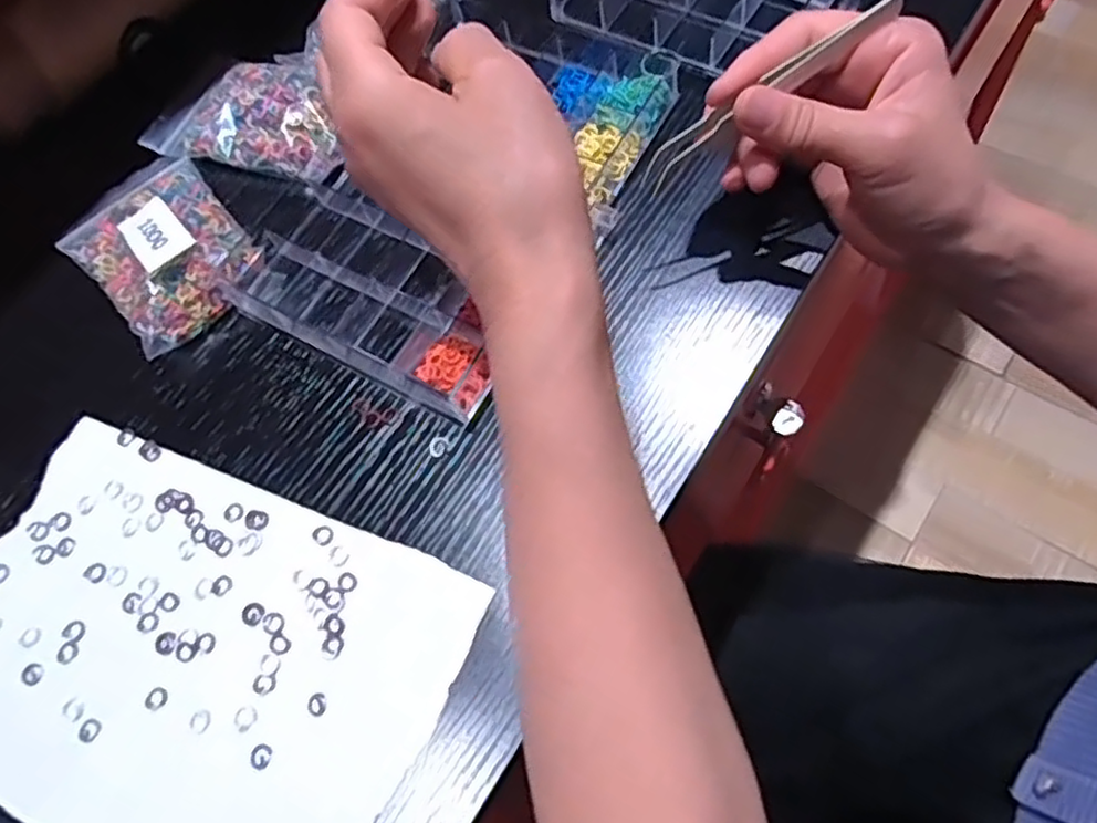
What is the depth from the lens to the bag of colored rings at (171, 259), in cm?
37.4
